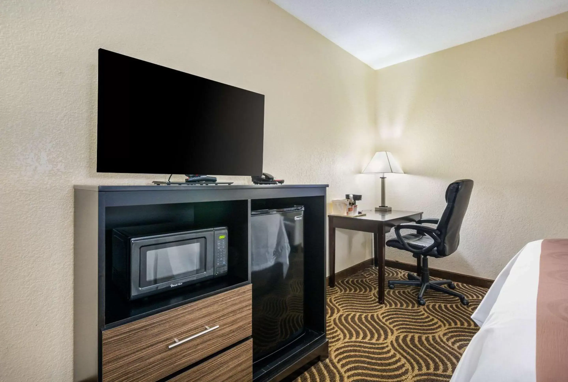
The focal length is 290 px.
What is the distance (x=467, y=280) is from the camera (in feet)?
9.42

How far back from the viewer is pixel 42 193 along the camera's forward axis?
1.23 metres

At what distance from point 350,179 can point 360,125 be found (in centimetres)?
67

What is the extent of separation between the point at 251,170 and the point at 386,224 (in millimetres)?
1356

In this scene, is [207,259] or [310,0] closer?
[207,259]

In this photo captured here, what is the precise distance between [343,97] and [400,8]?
0.92 metres

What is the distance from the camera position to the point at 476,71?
281 centimetres

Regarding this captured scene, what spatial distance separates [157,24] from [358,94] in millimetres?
2254

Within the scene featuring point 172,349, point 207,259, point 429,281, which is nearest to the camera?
point 172,349

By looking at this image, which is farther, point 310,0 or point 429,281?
point 429,281

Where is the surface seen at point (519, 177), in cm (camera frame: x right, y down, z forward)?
(214, -12, 259)

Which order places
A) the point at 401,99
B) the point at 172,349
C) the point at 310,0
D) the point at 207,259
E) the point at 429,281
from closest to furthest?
the point at 172,349 < the point at 207,259 < the point at 310,0 < the point at 429,281 < the point at 401,99

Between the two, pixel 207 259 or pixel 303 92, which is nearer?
pixel 207 259

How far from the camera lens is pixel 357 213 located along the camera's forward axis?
275 centimetres

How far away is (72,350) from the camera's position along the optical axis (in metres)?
1.32

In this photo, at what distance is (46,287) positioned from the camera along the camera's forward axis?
1245 millimetres

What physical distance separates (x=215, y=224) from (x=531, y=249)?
5.46ft

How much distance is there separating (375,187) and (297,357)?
8.01 feet

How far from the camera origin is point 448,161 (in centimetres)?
299

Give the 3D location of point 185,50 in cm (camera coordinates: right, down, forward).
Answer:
(-59, -84, 171)

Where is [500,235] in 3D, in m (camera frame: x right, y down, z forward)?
(2.05, 0.42, 2.70)

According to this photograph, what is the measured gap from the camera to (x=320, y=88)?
8.91ft

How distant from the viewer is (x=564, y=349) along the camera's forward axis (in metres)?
0.62
